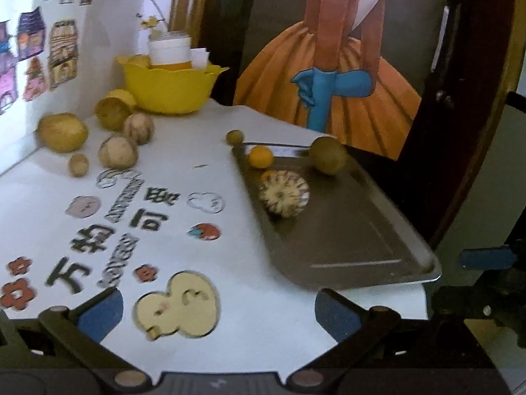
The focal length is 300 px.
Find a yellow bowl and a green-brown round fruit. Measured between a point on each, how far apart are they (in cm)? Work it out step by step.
Yellow bowl: at (169, 87), depth ~ 49.6 cm
Green-brown round fruit: at (327, 156), depth ~ 41.4 cm
Gap across the image ~ 28.4 cm
Depth gap = 49.6 - 41.4 = 8.2 cm
Distance = sqrt(gap across the image**2 + depth gap**2) = sqrt(28.4**2 + 8.2**2) = 29.6 cm
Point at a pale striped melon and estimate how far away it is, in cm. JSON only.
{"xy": [283, 193], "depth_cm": 31.0}
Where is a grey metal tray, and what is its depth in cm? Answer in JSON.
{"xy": [370, 245], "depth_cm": 31.1}
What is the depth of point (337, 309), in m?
0.11
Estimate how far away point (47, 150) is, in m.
0.37
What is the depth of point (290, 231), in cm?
31.3
